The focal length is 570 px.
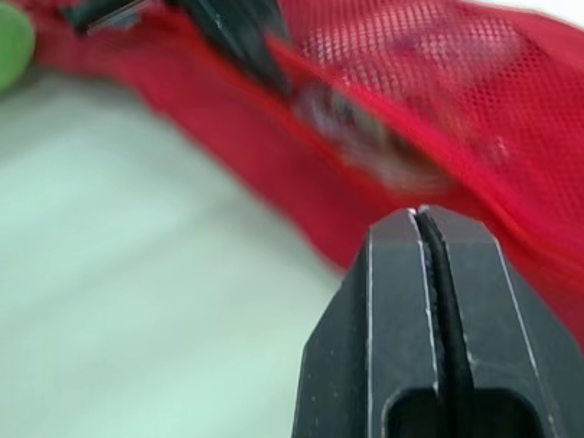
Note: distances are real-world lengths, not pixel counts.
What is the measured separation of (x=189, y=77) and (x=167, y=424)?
149 mm

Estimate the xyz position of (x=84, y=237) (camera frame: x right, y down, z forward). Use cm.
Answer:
(-7.3, 0.6, 21.0)

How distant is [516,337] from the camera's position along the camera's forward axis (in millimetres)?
61

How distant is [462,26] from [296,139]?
0.288 feet

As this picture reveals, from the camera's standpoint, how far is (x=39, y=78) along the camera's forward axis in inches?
11.02

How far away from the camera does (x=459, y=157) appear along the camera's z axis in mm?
178

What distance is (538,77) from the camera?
0.21 meters

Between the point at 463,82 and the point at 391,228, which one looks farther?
the point at 463,82

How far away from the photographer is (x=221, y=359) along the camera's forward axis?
0.17m

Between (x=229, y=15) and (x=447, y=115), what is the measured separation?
0.329 ft

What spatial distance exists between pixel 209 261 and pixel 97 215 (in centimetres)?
5.0

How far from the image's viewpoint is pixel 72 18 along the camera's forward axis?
258 millimetres

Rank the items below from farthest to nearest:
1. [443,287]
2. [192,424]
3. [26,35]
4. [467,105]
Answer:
[26,35]
[467,105]
[192,424]
[443,287]

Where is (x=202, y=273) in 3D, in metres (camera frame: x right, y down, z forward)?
(-0.029, 0.018, 0.195)

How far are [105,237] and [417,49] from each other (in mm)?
140

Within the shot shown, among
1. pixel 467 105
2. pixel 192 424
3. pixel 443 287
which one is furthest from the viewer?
pixel 467 105

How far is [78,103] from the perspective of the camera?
0.26 metres

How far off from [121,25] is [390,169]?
6.12 inches

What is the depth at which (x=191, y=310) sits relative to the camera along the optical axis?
18.5 centimetres

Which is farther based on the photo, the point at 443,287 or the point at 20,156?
the point at 20,156

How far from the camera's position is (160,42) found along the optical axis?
26.5cm

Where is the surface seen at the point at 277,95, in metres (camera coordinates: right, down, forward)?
(-0.005, -0.050, 0.228)

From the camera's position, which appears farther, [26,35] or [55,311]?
[26,35]
